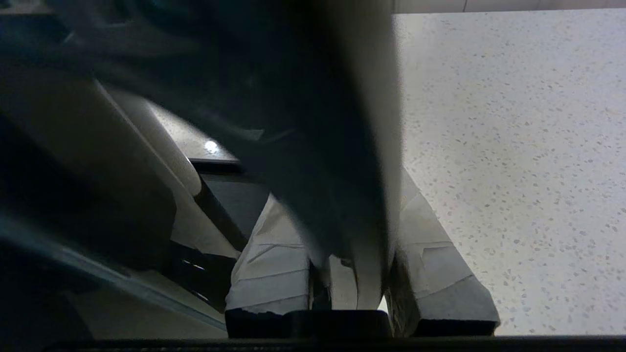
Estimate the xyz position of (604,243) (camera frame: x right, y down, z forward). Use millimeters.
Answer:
(218, 50, 236)

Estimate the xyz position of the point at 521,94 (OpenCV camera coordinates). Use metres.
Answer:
(0.215, -0.087, 0.325)

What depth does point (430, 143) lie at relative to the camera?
30.5 cm

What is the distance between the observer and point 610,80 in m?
0.32

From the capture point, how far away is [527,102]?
0.32 metres

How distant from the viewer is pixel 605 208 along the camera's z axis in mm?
249

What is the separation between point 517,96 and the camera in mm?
324

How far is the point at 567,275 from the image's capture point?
8.99 inches

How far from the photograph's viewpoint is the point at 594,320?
0.21m

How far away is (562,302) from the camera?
220 mm

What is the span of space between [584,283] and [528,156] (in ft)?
0.37

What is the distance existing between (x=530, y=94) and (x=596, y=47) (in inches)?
4.14

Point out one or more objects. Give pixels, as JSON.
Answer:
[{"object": "dark handle bar", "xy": [343, 196]}]
